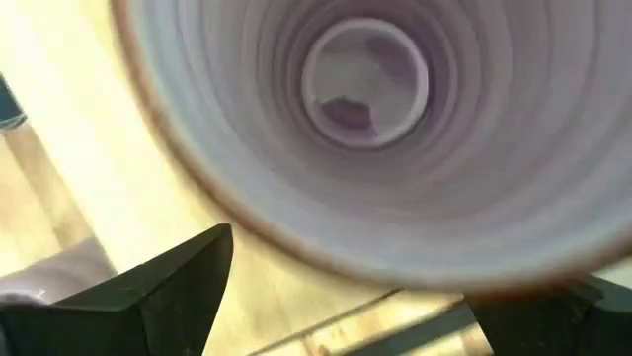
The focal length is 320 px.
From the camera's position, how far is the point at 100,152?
14.8 cm

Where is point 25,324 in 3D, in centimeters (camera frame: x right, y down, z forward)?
(-3.4, 1.7, 3.8)

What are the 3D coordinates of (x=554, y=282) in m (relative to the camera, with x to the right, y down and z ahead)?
(0.050, 0.021, 0.066)

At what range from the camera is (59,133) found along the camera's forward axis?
147 millimetres

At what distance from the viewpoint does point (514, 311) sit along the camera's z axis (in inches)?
3.00

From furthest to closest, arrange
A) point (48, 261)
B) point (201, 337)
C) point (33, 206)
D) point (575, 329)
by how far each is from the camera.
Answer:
point (33, 206)
point (48, 261)
point (201, 337)
point (575, 329)

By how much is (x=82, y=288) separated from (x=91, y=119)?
0.460ft

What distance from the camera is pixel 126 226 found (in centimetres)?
15.1

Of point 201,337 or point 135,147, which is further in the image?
point 135,147

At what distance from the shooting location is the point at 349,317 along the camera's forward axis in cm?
15.6

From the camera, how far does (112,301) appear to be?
0.191 ft

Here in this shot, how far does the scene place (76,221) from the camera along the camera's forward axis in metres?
0.30

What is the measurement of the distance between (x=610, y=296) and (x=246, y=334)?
0.467 feet

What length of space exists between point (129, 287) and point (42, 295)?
200 mm

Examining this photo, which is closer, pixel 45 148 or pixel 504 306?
pixel 504 306

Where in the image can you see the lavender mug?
(365, 110)

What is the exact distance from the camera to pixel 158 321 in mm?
64

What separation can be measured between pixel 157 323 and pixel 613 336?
0.08 metres
